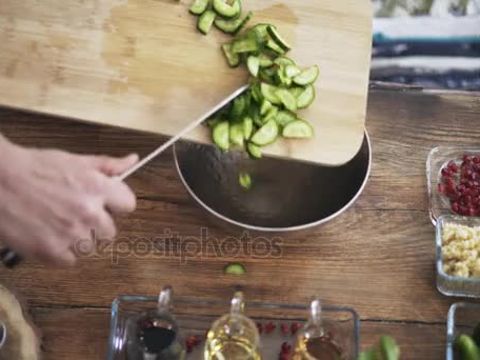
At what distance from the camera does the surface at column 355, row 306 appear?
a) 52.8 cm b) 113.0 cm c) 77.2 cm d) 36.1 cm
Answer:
b
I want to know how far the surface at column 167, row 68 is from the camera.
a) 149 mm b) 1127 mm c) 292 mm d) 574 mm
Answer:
b
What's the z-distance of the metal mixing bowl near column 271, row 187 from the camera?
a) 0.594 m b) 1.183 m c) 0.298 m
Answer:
b
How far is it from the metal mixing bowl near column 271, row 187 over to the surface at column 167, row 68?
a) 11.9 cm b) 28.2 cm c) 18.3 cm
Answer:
c
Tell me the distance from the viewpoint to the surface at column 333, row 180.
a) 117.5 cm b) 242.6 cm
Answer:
a
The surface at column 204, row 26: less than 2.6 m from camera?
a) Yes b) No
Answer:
a
